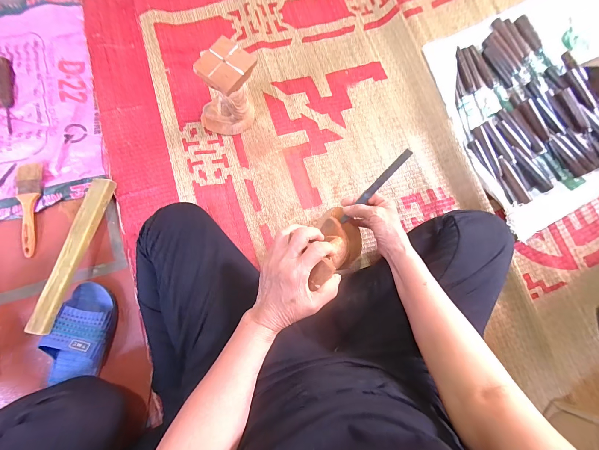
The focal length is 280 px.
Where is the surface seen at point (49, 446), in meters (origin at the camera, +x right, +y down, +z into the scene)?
(-0.308, 0.273, 0.341)

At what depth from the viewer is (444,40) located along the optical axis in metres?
0.639

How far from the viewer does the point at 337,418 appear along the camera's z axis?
28.7 centimetres

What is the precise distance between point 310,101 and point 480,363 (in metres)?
0.557

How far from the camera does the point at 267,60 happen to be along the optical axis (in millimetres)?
623

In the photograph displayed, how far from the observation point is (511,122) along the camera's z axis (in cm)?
61.2

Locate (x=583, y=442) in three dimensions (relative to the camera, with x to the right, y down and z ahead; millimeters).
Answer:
(455, 347, 443)

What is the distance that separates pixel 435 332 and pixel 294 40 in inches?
25.98

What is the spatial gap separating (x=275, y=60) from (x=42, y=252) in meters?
0.617

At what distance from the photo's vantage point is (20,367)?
1.642ft

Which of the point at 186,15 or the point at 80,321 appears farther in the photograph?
the point at 186,15

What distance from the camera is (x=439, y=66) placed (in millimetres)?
604

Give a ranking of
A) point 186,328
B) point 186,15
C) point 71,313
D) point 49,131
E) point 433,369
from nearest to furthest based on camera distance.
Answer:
point 433,369
point 186,328
point 71,313
point 49,131
point 186,15

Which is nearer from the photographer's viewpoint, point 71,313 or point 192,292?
point 192,292

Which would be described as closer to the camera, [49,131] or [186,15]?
[49,131]

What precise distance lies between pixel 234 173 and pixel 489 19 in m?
0.707

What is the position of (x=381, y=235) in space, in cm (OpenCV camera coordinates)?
(13.0, 1.7, 43.7)

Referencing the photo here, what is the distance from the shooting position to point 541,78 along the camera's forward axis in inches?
24.88

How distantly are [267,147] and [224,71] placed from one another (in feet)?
0.599

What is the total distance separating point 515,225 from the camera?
1.864 feet

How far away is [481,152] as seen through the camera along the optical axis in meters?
0.599

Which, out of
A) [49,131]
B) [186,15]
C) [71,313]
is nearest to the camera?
[71,313]

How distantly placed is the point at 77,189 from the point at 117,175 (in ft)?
0.258
